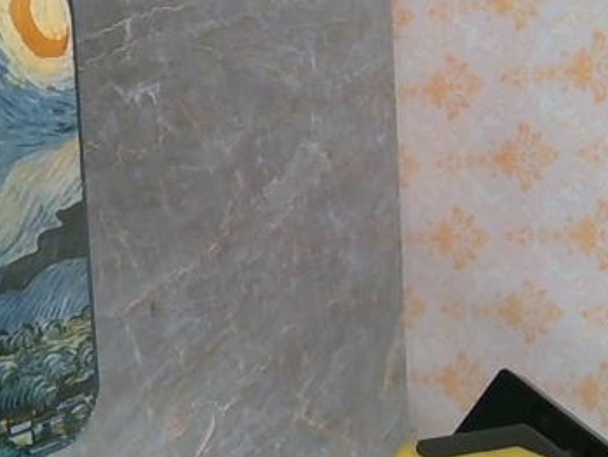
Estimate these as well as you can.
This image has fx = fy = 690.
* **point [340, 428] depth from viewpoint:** 512 millimeters
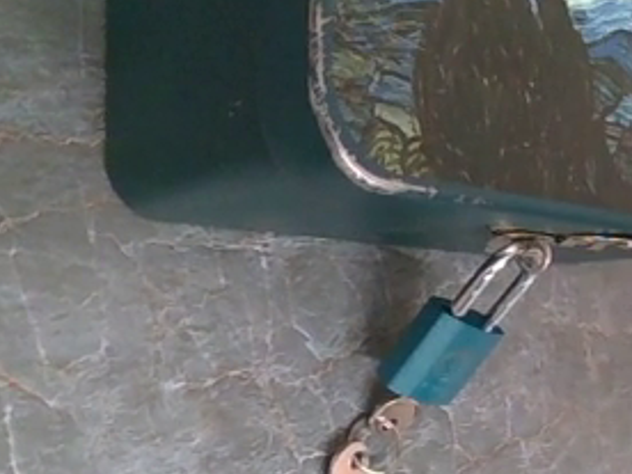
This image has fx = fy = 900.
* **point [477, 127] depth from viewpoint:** 152 millimeters
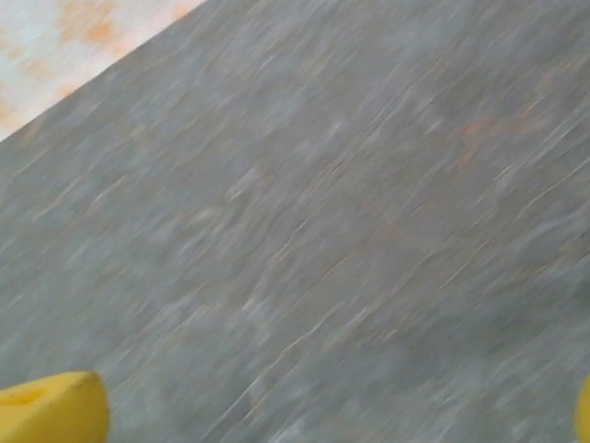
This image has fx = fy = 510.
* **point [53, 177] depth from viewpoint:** 453 millimeters
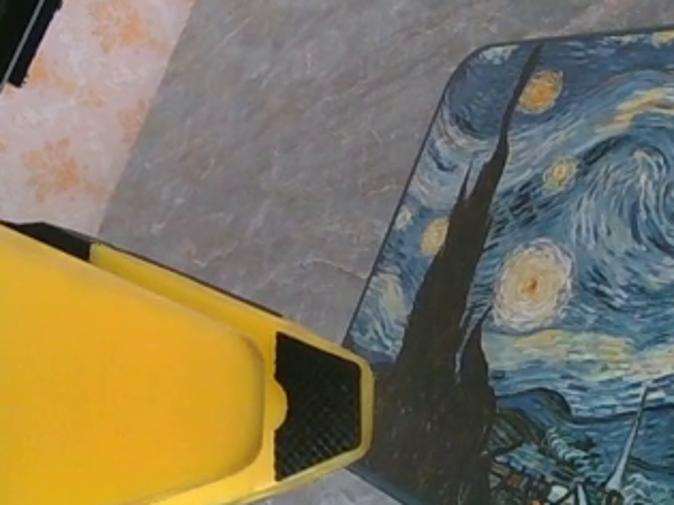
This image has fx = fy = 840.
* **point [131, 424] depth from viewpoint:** 85 millimeters
